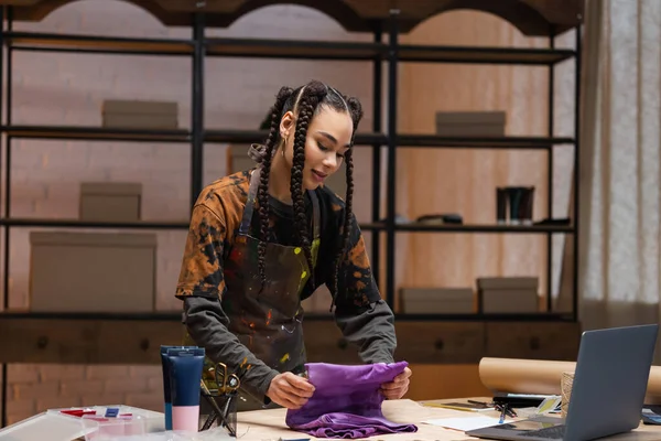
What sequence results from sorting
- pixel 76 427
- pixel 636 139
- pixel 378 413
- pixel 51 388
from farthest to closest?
pixel 51 388, pixel 636 139, pixel 378 413, pixel 76 427

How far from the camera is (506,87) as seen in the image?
16.7ft

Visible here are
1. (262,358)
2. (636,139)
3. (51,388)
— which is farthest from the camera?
(51,388)

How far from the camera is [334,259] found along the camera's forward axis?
242 cm

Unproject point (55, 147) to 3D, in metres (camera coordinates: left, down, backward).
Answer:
(1.36, -0.36, -5.06)

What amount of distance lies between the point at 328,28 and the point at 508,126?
110cm

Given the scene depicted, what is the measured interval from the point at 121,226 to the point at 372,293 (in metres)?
2.10

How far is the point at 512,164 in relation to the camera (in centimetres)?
507

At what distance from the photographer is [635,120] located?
406 centimetres

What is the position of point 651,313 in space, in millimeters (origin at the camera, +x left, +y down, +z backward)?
(-1225, 355, -3889)

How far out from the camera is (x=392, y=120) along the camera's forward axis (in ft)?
14.5

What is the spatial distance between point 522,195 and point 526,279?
37 centimetres

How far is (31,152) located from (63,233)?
970 mm

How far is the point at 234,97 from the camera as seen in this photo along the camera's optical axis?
526 centimetres

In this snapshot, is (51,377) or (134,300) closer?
(134,300)

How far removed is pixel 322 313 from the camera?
4387 mm

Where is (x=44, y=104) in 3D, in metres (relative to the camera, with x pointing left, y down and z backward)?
(1.42, -0.58, -5.06)

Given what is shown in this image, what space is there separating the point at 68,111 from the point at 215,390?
3.50 meters

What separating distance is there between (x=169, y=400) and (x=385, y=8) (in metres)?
2.90

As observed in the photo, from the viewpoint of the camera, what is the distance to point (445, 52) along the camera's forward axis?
4.46 m

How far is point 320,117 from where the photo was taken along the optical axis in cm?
221

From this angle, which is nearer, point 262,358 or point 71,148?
point 262,358

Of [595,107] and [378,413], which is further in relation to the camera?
[595,107]
